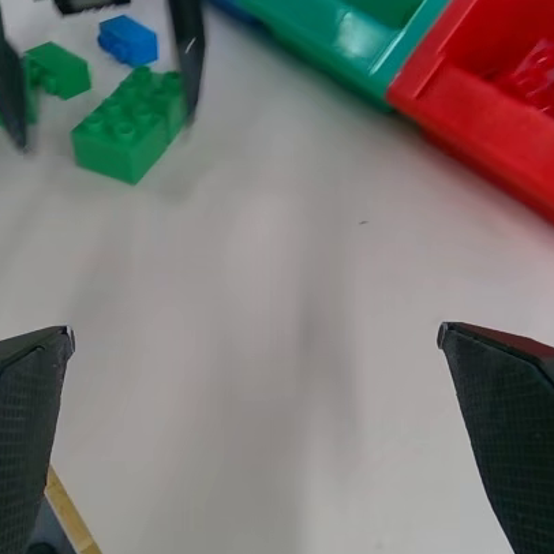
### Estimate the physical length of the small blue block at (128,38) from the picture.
close to 0.036 metres

